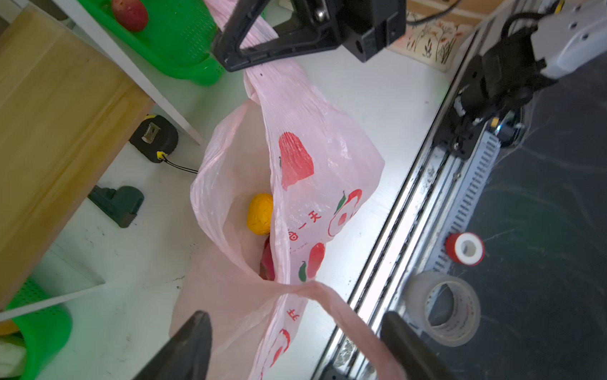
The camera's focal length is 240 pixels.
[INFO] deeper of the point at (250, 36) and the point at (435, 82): The point at (435, 82).
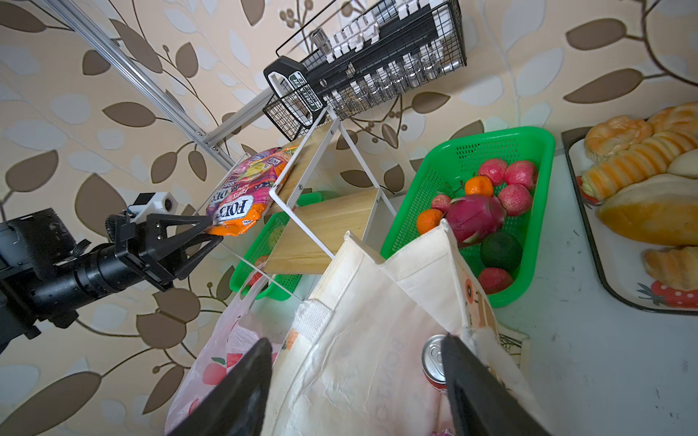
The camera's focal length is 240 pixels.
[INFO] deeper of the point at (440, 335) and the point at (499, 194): The point at (499, 194).
